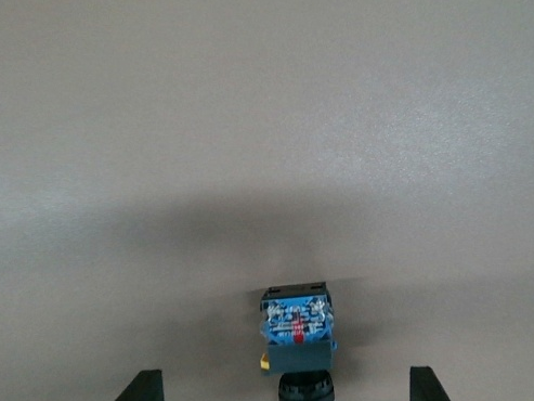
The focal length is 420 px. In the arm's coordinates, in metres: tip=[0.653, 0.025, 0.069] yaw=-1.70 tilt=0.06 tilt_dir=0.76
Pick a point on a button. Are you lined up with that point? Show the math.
Button: at (301, 367)
Where the gripper would land: (295, 340)
Error right in the picture ≈ 0.003 m
Error up in the picture ≈ -0.014 m
Picture right, in the arm's axes = (cos(yaw), sin(yaw)) = (cos(-1.70), sin(-1.70)) = (-0.129, -0.992)
Picture up, in the arm's axes = (-sin(yaw), cos(yaw)) = (0.992, -0.129)
Move = error right × picture right + error up × picture up = 0.003 × (-0.129, -0.992) + (-0.014) × (0.992, -0.129) = (-0.014, -0.001) m
New position = tip + move = (0.653, 0.025) + (-0.014, -0.001) = (0.639, 0.024) m
Length of the move = √((-0.014)² + (-0.001)²) = 0.014 m
Lined up (within 0.02 m)? 0.014 < 0.02, so yes
